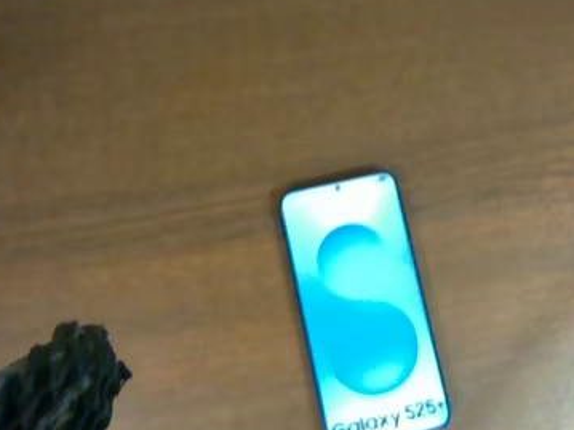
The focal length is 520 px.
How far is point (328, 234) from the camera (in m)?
0.320
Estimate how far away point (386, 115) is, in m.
0.346
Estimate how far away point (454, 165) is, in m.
0.344
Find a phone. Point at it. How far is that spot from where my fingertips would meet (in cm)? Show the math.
Where the fingertips would meet: pixel (359, 352), depth: about 9.5 cm
Phone: pixel (379, 378), depth: about 30.6 cm
Ahead = object depth - fingertip depth = 30.6 - 9.5 = 21.1 cm
Right of the fingertips: about 1.0 cm
Down from the fingertips: about 9.0 cm
Straight-line distance = sqrt(ahead^2 + right^2 + down^2) = sqrt(21.1^2 + 1.0^2 + 9.0^2) = 23.0 cm
